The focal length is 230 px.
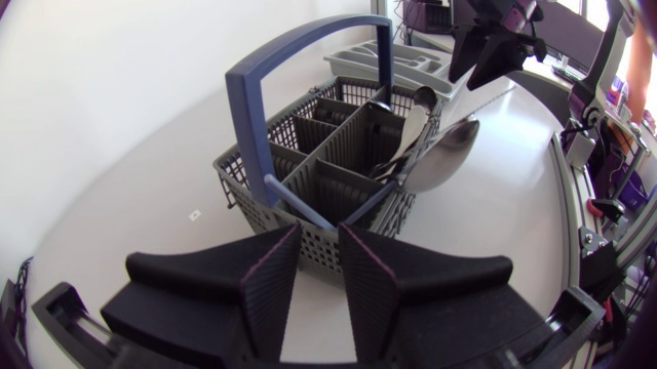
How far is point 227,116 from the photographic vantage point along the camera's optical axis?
51.7 cm

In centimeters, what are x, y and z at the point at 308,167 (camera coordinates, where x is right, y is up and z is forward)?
(-0.9, 0.0, 19.3)

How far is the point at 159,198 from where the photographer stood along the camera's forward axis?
33.4 centimetres

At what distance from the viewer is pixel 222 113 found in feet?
1.752

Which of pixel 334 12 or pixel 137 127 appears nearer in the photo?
pixel 137 127

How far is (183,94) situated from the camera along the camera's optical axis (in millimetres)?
566

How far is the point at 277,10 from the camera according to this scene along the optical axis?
2.311 ft

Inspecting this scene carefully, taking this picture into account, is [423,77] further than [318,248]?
Yes

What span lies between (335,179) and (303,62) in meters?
0.687

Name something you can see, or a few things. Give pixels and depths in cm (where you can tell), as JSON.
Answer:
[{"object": "big spoon bowl", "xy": [442, 155]}, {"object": "organizer tray", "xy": [395, 56]}, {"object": "cutlery basket", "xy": [257, 190], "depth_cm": 14.5}]

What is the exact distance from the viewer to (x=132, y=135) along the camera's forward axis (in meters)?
0.475

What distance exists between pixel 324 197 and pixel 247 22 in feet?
2.313

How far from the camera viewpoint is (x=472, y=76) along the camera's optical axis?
8.17 inches

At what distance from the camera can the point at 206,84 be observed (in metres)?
0.618

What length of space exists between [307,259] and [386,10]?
40.05 inches

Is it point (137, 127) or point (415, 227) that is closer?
point (415, 227)

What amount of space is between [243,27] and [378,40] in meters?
0.596

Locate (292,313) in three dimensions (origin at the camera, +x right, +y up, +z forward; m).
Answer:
(-0.027, -0.145, 0.198)
